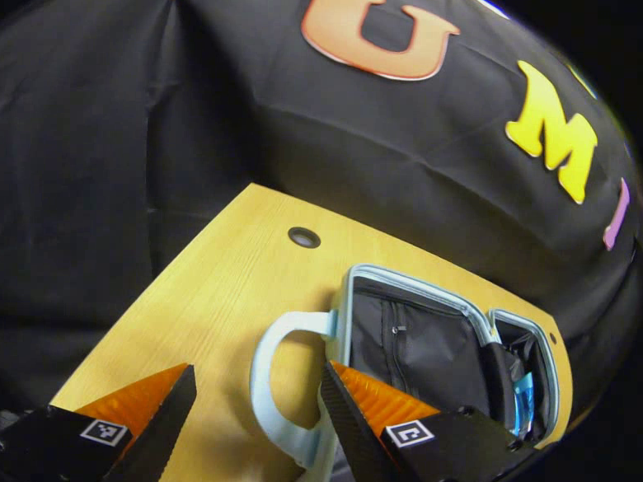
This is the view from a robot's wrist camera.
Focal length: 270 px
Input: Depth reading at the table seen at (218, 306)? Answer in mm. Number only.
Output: 223
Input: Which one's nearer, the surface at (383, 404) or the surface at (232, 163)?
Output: surface at (383, 404)
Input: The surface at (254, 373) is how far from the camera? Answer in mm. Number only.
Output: 144
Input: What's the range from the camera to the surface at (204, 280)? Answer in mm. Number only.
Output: 240
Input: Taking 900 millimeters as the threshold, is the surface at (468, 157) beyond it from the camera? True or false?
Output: False
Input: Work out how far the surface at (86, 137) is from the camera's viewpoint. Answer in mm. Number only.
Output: 264
